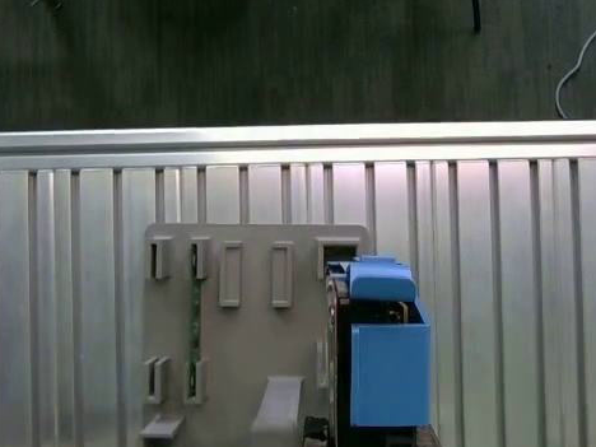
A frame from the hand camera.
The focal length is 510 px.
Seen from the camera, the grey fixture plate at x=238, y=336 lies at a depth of 47cm.
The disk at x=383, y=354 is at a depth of 12cm.
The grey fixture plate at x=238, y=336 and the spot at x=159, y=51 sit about 107cm from each other.
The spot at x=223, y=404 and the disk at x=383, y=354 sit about 39cm from each other.
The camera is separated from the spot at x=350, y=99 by 131cm.
